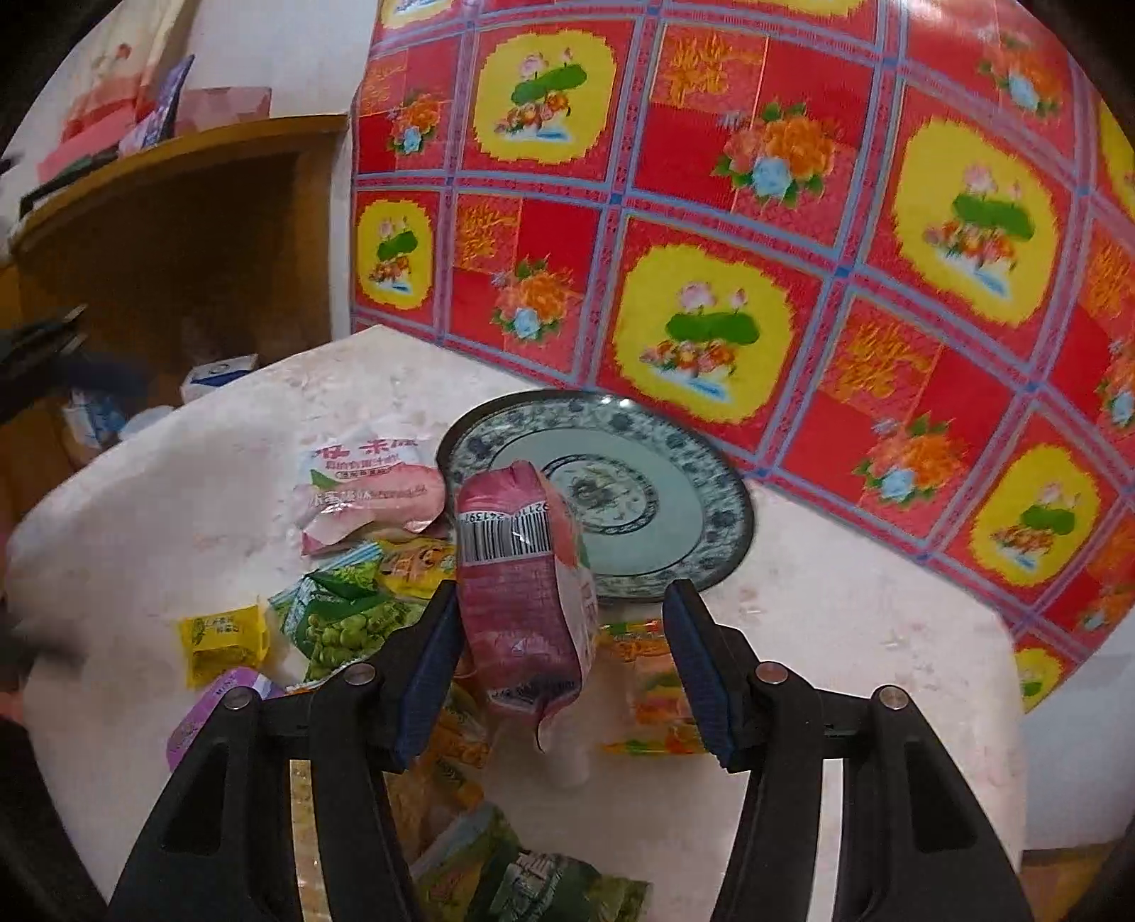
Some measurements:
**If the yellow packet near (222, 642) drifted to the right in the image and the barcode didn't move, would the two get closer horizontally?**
yes

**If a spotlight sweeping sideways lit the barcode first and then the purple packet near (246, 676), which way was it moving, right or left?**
left

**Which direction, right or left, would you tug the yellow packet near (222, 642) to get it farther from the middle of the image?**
left

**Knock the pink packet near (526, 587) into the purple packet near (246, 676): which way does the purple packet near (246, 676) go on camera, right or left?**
left

